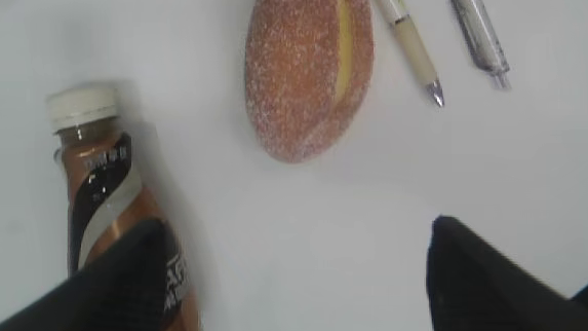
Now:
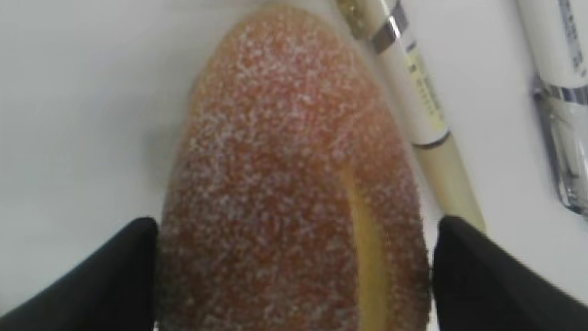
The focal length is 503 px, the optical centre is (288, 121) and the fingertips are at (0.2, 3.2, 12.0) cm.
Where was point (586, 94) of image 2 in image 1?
out of view
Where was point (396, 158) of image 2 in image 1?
out of view
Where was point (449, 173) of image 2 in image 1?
[411, 37]
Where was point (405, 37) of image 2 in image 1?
out of view
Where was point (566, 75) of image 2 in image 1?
out of view
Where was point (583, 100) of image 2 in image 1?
out of view
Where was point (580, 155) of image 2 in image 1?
[479, 30]
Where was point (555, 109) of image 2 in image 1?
[462, 4]
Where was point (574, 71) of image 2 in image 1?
out of view
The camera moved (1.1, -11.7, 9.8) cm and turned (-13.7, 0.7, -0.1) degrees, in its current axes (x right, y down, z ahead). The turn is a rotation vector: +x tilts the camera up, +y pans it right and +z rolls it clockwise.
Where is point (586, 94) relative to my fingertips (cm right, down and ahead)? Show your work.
In image 1: out of view, so can't triangulate
Depth by eye ≈ 13.9 cm
Right of the camera = (x - centre x) * depth / focal length = (586 - 288) * 13.9 / 503 = 8.2 cm
Down from the camera = (y - centre y) * depth / focal length = (94 - 121) * 13.9 / 503 = -0.7 cm
From the fingertips = (right, down, depth) - fingertips = (8.2, -0.7, 13.9) - (0.2, 3.2, 12.0) = (8.0, -3.9, 1.9) cm
If I closed now, would that point be between the fingertips? no
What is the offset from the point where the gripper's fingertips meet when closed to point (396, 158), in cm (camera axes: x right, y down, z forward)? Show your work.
In image 1: out of view, so can't triangulate
Depth by eye ≈ 10.3 cm
Right of the camera = (x - centre x) * depth / focal length = (396 - 288) * 10.3 / 503 = 2.2 cm
Down from the camera = (y - centre y) * depth / focal length = (158 - 121) * 10.3 / 503 = 0.8 cm
From the fingertips = (right, down, depth) - fingertips = (2.2, 0.8, 10.3) - (0.2, 3.2, 12.0) = (2.0, -2.4, -1.7) cm
If I closed now, would that point be between the fingertips? no
